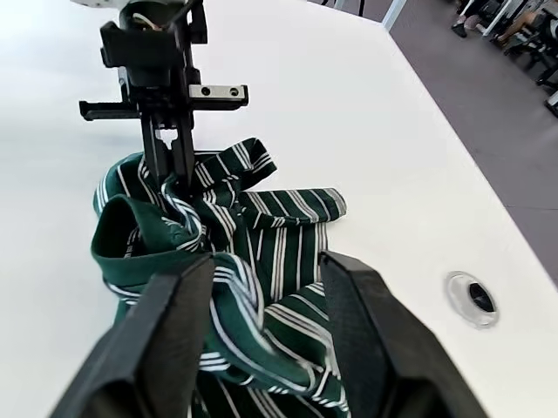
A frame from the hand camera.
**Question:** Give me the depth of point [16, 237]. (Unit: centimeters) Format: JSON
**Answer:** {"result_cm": 19.2}

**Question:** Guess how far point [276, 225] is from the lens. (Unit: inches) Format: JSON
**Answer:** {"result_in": 9.5}

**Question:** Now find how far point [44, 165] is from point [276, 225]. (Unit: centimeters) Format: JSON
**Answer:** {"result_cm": 20.6}

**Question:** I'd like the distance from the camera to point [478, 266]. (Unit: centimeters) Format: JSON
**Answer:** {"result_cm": 30.1}

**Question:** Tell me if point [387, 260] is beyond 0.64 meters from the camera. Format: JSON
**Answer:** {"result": false}

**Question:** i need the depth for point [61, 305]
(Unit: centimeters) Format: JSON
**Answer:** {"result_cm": 17.8}

